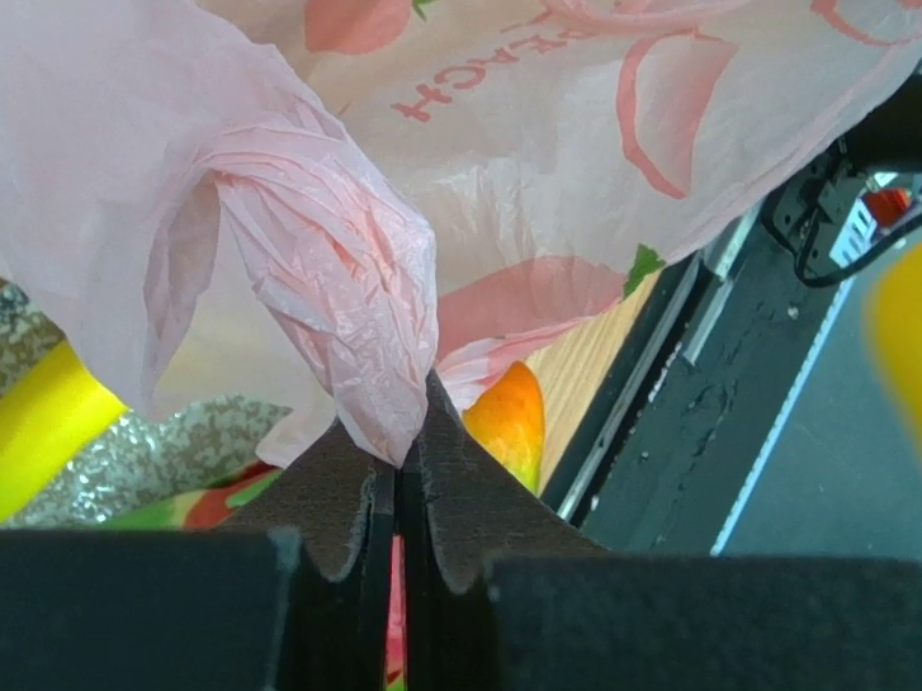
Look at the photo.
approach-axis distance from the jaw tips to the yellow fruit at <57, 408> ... 2.5 in
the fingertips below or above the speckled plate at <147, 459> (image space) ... above
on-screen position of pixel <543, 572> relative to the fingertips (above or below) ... below
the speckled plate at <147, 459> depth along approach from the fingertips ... 2.9 in
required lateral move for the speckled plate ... left
